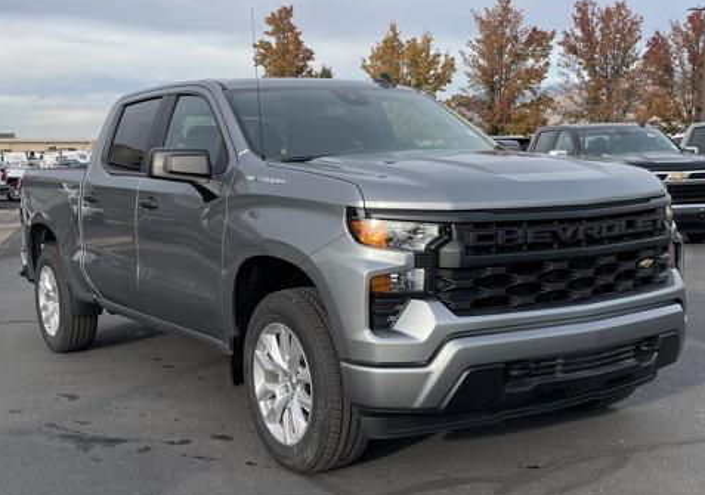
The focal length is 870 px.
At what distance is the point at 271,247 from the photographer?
4.08 metres

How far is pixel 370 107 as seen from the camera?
529 cm

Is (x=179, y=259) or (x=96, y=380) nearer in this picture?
(x=179, y=259)

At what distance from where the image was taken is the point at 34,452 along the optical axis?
14.7 feet

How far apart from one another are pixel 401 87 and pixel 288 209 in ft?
7.06

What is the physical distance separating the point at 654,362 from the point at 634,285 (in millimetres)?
362

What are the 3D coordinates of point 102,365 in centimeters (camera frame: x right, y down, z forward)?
(-183, 87, 633)

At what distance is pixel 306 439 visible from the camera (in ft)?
13.0

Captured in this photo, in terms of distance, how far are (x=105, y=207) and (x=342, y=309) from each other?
2.68 metres

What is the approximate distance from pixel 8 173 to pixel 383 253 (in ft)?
95.5

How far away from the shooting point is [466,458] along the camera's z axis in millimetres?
4292

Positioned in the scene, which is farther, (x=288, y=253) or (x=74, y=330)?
(x=74, y=330)

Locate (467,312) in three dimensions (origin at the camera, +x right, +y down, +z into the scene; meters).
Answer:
(0.47, 0.27, 3.62)

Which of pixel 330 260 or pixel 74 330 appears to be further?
pixel 74 330

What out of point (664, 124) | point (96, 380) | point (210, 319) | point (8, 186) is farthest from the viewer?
point (664, 124)

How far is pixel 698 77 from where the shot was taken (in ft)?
113

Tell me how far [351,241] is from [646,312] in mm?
1432

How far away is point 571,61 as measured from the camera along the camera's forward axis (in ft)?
113

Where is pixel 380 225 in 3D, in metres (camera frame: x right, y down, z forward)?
(0.12, -0.09, 3.63)

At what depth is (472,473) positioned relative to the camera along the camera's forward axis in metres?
4.11

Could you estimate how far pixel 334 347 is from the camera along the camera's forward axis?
3778 millimetres

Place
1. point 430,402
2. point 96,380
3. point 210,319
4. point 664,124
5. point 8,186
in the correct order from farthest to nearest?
point 664,124
point 8,186
point 96,380
point 210,319
point 430,402

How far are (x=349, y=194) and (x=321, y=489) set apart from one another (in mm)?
1331
